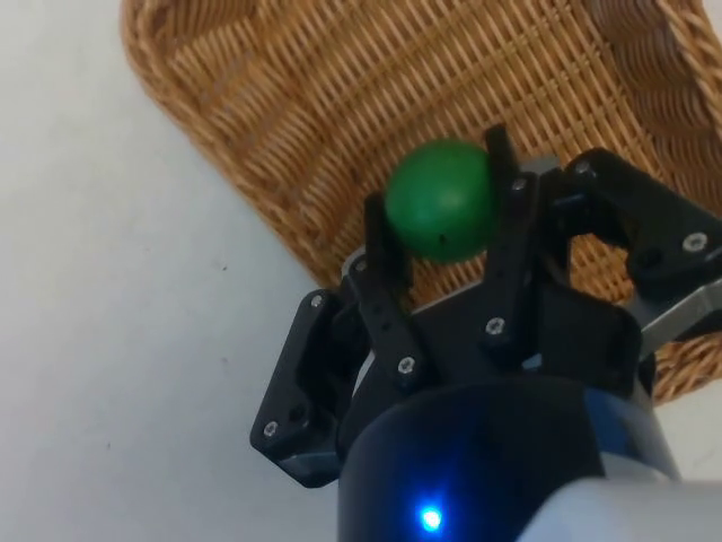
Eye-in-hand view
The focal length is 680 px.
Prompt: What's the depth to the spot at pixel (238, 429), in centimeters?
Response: About 45.7 centimeters.

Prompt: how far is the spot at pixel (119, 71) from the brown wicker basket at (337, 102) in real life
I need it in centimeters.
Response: About 10.7 centimeters.

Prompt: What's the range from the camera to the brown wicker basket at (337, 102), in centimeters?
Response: About 32.3 centimeters.

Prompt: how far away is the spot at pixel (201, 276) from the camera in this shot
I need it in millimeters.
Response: About 393 millimeters.

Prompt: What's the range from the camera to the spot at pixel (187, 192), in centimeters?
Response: About 36.5 centimeters.

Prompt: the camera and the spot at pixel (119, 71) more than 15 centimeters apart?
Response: Yes.

